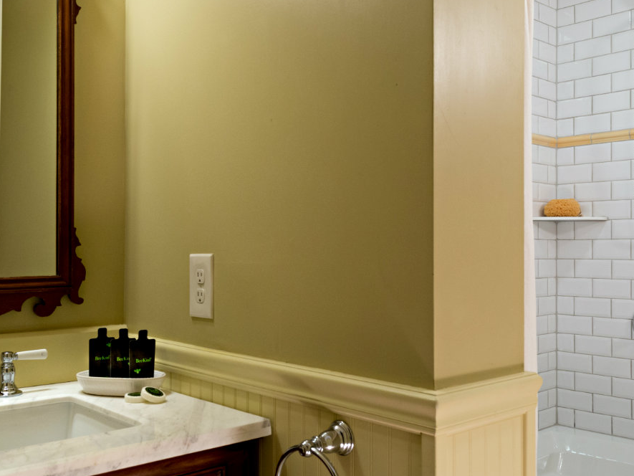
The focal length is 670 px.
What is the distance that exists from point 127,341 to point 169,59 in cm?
66

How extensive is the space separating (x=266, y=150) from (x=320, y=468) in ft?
1.96

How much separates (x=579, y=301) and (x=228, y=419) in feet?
6.64

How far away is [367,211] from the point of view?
1091 millimetres

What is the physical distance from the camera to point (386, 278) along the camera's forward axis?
106 centimetres

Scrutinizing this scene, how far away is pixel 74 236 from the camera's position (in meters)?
1.63

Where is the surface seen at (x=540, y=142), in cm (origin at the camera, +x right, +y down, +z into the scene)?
(95, -40, 286)

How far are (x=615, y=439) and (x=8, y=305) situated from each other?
2.32m

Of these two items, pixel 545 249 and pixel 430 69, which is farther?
pixel 545 249

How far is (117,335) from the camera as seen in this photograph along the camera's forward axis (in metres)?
1.70

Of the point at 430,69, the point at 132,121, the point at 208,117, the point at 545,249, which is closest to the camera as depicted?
the point at 430,69

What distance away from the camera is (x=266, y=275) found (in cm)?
129

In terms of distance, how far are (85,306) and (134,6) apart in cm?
78

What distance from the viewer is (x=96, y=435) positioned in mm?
1121

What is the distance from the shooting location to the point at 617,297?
2718 millimetres

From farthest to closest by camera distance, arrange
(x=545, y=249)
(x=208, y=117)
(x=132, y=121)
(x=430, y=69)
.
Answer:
1. (x=545, y=249)
2. (x=132, y=121)
3. (x=208, y=117)
4. (x=430, y=69)

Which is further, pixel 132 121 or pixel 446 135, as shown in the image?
pixel 132 121

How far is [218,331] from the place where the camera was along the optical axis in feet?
4.63

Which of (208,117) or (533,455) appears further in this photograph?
(208,117)

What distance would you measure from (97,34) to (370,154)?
975 millimetres

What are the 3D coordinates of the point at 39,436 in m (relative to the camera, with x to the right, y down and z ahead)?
(-0.60, 0.43, 1.42)

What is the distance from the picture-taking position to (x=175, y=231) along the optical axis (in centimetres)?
154

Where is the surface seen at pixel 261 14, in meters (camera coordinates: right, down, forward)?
(-0.11, -0.44, 1.32)
